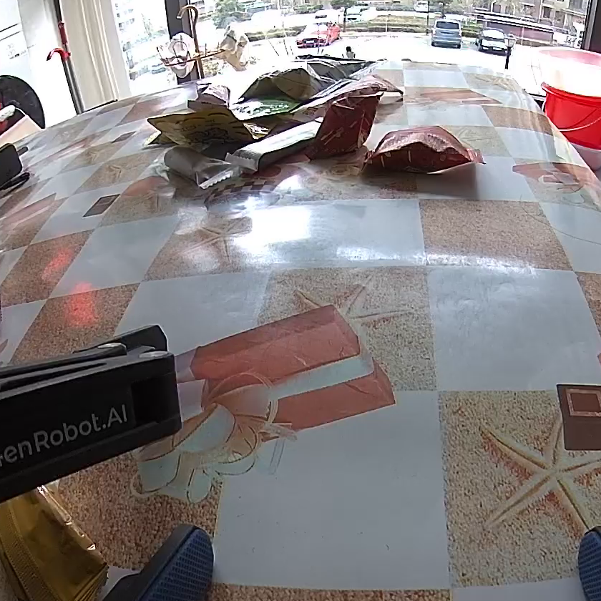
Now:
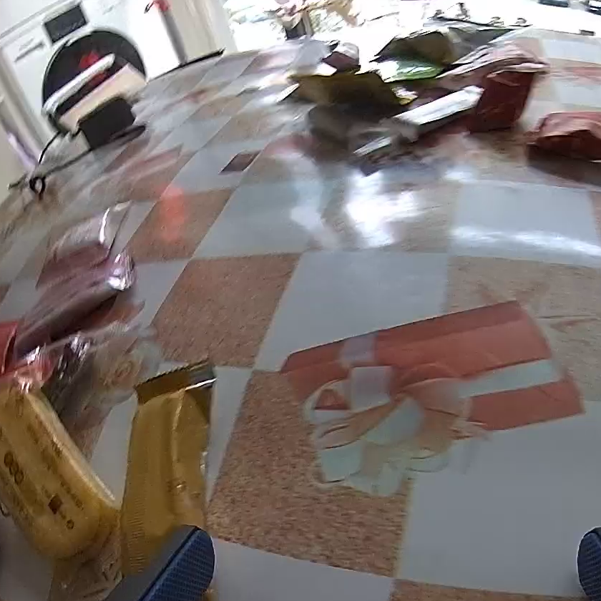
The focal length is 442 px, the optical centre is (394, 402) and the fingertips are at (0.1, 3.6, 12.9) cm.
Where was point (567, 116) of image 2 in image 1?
[403, 133]
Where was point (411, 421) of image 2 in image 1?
[222, 428]
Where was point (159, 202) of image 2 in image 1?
[29, 246]
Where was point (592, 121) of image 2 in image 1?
[426, 134]
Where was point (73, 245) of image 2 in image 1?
out of view
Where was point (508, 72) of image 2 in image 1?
[350, 98]
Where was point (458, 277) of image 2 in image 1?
[277, 290]
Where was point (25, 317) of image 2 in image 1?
out of view
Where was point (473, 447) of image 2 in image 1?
[281, 447]
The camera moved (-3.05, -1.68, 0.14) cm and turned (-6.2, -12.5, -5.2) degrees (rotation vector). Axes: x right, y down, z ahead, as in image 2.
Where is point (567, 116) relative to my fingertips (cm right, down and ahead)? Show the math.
Same point in image 1: (403, 133)
Lens distortion: too large to triangulate
Estimated depth ≈ 19.9 cm
Right of the camera ≈ 9.8 cm
Down from the camera ≈ -16.2 cm
From the fingertips = (right, down, depth) − fingertips = (9.8, -16.2, 19.9) − (0.1, 3.6, 12.9) = (9.7, -19.8, 7.0) cm
Is that point where the fingertips would close? no
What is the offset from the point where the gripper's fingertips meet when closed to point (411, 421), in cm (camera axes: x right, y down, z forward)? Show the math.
Same point in image 1: (222, 428)
Lens distortion: too large to triangulate
Estimated depth ≈ 14.2 cm
Right of the camera = (x − centre x) × depth / focal length = (411 − 394) × 14.2 / 442 = 0.5 cm
Down from the camera = (y − centre y) × depth / focal length = (421 − 402) × 14.2 / 442 = 0.6 cm
From the fingertips = (right, down, depth) − fingertips = (0.5, 0.6, 14.2) − (0.1, 3.6, 12.9) = (0.4, -3.0, 1.3) cm
Is that point where the fingertips would close? no
